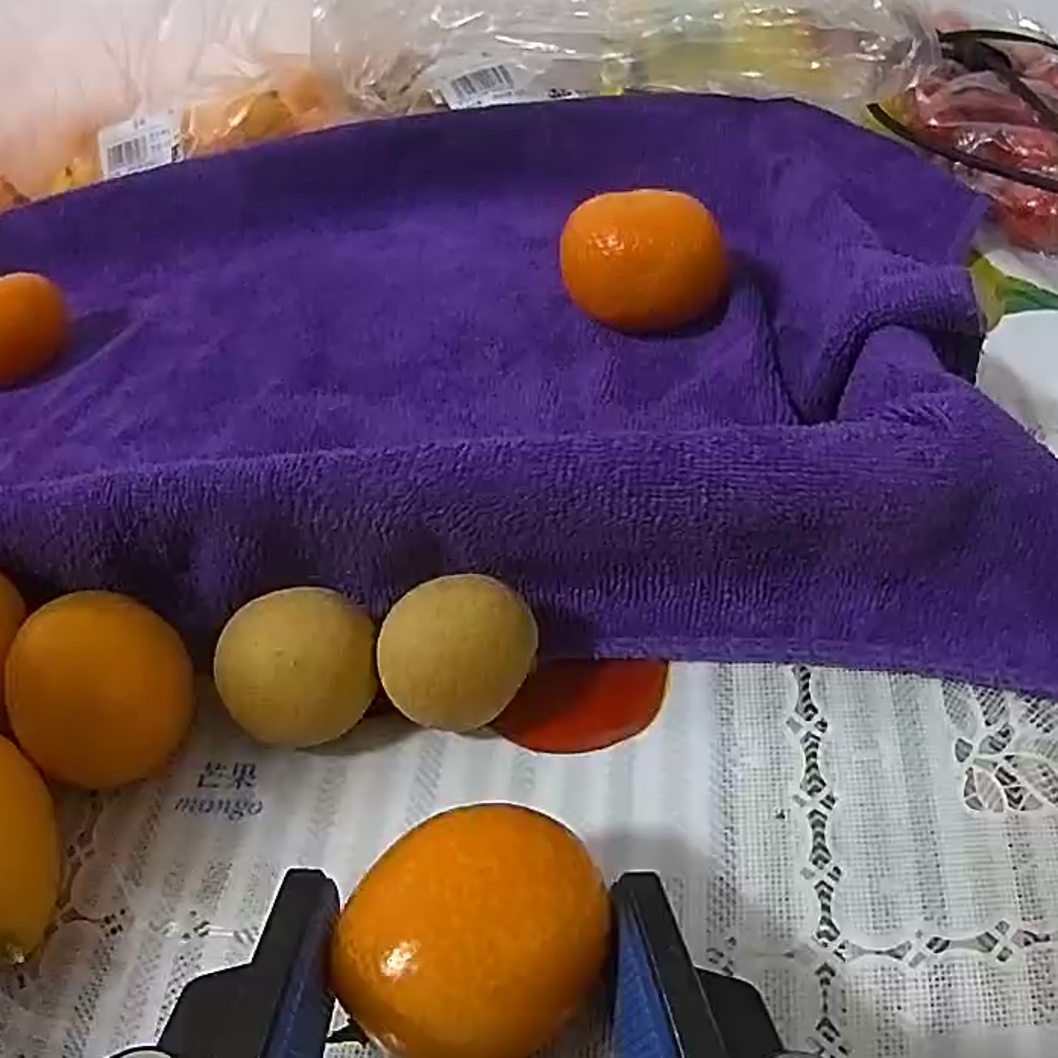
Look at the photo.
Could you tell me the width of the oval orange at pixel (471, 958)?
34 millimeters.
